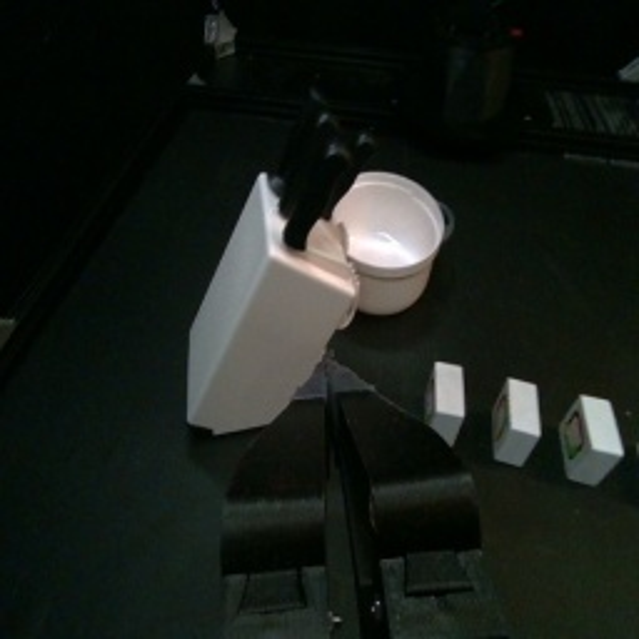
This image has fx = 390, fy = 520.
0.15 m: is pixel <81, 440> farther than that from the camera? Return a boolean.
true
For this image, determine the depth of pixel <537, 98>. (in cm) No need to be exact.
60 cm, roughly.
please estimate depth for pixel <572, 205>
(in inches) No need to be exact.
18 in.
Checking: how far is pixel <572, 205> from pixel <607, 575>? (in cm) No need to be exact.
Roughly 33 cm in a straight line.
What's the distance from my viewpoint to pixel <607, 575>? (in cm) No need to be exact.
Roughly 26 cm from the viewpoint.
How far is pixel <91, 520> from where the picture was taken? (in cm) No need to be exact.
About 27 cm.
